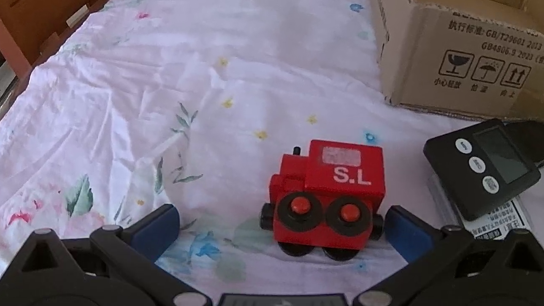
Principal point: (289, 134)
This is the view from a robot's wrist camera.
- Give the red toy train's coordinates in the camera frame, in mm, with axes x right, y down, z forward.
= 19, 26, 128
